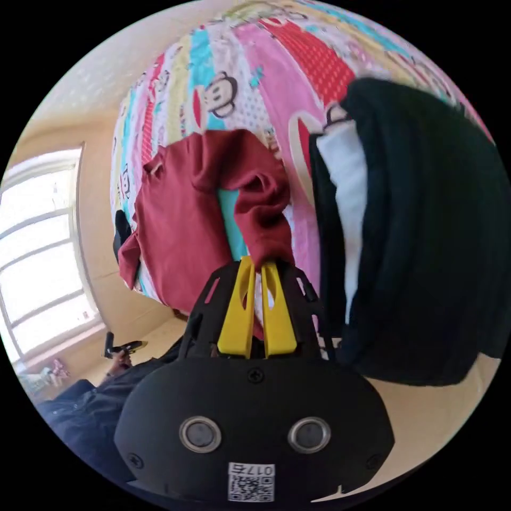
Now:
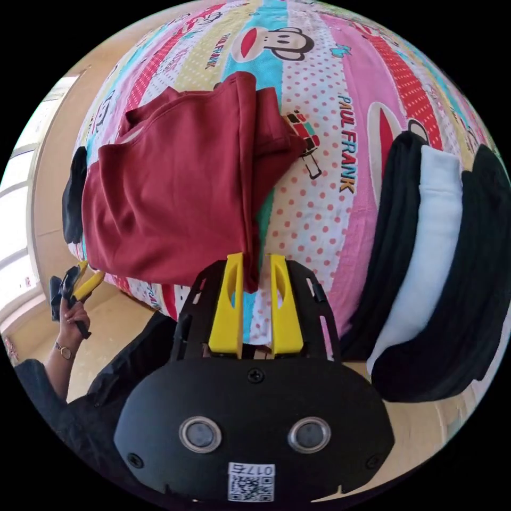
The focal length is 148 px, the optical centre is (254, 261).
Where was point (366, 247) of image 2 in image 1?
[314, 236]
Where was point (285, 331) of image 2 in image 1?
moved
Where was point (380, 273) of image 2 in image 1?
[326, 253]
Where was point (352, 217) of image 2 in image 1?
[296, 219]
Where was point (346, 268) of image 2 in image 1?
[304, 256]
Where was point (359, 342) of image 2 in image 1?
[336, 314]
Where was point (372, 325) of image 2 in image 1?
[339, 297]
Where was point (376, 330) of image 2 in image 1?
[345, 301]
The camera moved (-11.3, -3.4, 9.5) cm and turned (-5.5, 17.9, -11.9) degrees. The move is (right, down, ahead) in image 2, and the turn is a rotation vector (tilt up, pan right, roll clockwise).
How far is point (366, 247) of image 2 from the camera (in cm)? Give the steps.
In image 1: (314, 236)
Lens distortion: too large to triangulate
Depth ≈ 16.3 cm
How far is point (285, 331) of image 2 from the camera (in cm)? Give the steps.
In image 1: it moved, so can't triangulate
Depth ≈ 6.6 cm
